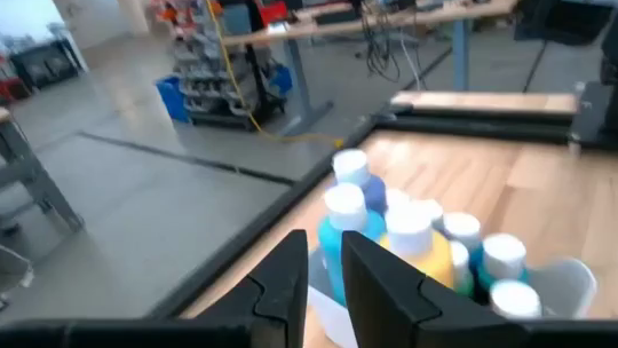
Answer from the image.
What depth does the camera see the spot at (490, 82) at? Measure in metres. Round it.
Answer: about 2.8m
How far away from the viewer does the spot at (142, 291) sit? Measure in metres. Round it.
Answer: about 1.7m
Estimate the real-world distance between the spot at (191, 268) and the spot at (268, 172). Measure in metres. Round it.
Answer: about 0.9m
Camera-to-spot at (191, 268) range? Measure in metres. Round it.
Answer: about 1.8m
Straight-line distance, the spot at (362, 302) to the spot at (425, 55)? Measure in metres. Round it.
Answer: about 4.0m
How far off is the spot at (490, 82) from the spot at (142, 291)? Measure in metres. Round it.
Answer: about 2.7m
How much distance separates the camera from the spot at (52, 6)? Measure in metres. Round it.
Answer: about 5.2m
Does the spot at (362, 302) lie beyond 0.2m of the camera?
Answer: no
